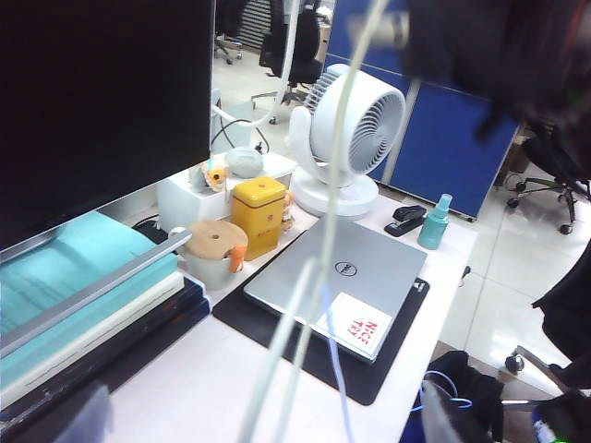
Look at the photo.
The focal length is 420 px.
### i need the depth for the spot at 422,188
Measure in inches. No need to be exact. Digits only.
111

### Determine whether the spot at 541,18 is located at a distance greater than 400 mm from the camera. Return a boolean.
false

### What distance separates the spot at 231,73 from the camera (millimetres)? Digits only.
4291

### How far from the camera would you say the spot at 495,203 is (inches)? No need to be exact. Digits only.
121

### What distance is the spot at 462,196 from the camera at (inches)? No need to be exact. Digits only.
107

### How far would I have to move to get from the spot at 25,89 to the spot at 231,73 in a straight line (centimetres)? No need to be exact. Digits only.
418

